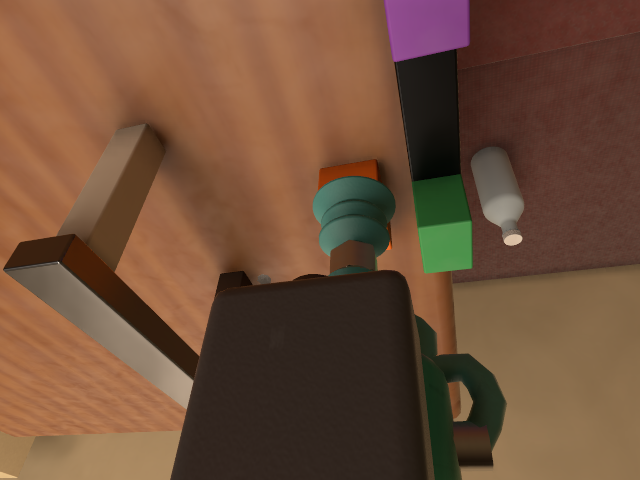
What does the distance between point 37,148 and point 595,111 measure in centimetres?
122.9

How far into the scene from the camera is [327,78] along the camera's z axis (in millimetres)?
318

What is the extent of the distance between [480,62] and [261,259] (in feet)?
2.716

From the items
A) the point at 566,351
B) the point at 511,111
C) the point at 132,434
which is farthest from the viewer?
the point at 132,434

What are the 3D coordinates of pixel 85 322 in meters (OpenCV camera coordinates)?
(-0.154, 0.054, 0.294)

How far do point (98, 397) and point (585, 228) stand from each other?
1.463 metres

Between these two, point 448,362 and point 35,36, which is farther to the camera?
point 35,36

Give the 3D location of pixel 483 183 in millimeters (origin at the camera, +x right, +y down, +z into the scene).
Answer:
(427, -147, 1166)

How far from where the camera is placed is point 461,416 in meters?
1.413

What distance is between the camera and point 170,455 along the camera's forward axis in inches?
62.14

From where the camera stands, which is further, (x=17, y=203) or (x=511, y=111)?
(x=511, y=111)

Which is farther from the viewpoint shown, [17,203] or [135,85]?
[17,203]

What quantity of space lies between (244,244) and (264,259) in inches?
1.21

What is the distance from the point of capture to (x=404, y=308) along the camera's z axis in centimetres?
6.2

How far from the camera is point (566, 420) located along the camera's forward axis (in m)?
1.330

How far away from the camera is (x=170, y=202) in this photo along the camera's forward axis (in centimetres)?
42.3

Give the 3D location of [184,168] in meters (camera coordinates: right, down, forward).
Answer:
(-0.118, -0.062, 0.389)

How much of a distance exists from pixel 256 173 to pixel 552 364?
4.604 ft

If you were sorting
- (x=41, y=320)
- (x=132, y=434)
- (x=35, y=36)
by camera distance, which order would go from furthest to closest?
(x=132, y=434) → (x=41, y=320) → (x=35, y=36)

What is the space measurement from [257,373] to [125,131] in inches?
13.51

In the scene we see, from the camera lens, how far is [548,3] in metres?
0.934

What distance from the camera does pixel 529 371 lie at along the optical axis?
1.447 metres

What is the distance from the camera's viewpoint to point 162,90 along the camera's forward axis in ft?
1.089
